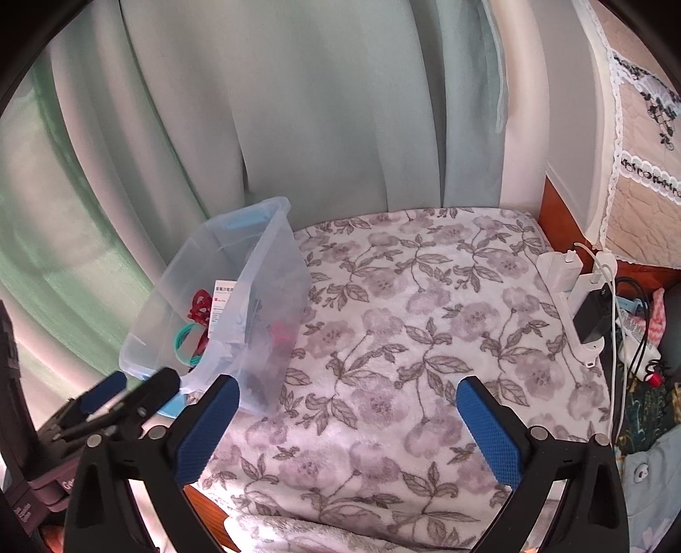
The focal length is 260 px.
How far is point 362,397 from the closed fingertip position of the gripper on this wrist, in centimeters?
19.9

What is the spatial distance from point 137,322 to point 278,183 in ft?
1.191

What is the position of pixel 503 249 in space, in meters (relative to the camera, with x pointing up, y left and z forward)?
(0.088, -0.276, 0.390)

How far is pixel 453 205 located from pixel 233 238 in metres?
0.431

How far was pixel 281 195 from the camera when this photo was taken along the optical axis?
1.646 ft

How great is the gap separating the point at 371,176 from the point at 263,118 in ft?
0.739

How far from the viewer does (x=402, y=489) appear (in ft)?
0.726

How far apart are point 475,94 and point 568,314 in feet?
1.154

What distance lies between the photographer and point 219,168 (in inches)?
16.57

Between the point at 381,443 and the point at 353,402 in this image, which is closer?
the point at 381,443

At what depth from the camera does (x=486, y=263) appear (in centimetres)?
38.1

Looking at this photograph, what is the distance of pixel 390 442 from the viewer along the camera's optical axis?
26.1cm

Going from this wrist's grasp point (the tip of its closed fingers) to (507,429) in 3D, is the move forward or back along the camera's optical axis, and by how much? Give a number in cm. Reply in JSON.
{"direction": "back", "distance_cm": 6.6}

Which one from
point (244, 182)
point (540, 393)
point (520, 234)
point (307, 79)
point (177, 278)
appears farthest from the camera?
point (244, 182)

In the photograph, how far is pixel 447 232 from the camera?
45.2cm

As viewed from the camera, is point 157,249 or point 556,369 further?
point 157,249

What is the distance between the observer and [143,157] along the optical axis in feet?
0.972

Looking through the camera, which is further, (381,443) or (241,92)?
(241,92)

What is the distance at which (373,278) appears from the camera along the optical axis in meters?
0.429

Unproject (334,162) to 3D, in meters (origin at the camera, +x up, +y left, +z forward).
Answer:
(0.247, 0.019, 0.427)

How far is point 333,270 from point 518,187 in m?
0.418

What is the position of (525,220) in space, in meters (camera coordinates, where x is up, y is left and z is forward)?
(0.157, -0.359, 0.416)

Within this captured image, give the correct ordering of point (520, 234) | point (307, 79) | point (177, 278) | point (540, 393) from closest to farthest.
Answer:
point (540, 393) → point (307, 79) → point (177, 278) → point (520, 234)

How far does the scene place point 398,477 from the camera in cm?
23.2

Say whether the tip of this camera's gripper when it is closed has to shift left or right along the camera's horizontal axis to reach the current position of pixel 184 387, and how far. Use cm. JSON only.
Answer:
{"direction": "left", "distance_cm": 14.3}

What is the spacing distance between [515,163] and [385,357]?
1.444 ft

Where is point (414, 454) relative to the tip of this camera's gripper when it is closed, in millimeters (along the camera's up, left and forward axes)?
(-133, -76, 116)
